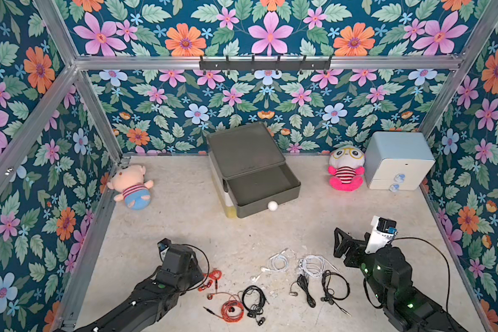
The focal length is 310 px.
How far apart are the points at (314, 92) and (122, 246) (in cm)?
81.2
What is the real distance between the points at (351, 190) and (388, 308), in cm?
52.1
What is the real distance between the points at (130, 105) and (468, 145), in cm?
111.9
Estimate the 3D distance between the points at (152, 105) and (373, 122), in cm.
81.2
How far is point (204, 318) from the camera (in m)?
0.845
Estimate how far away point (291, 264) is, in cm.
93.7
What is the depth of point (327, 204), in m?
1.080
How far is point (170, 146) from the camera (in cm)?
123.8
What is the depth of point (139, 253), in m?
0.965
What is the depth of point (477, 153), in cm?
91.9
